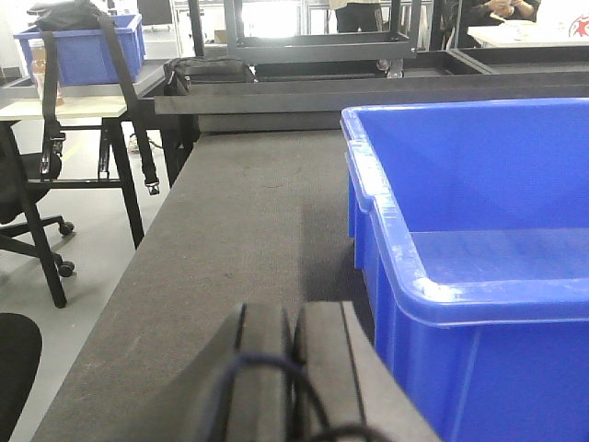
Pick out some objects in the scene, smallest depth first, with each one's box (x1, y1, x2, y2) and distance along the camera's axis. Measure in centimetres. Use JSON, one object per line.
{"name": "large blue plastic bin", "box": [342, 99, 589, 442], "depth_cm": 58.2}
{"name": "plastic bottle", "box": [29, 39, 64, 105], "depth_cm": 133.1}
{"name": "black strap", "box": [40, 31, 62, 138], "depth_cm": 136.5}
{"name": "black bag", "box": [40, 14, 159, 195], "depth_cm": 138.0}
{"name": "black bag", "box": [164, 56, 255, 95], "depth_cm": 139.8}
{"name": "blue plastic crate", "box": [14, 15, 145, 86], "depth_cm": 144.6}

